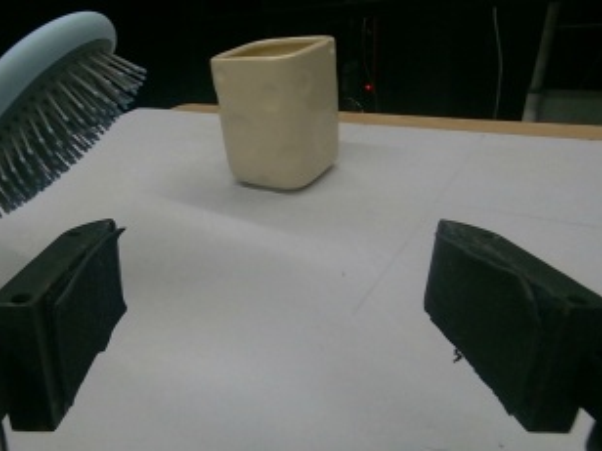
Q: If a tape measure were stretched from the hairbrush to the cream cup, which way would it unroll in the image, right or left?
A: Right.
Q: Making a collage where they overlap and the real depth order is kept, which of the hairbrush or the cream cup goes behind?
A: The cream cup.
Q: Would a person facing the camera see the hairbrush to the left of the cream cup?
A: No.
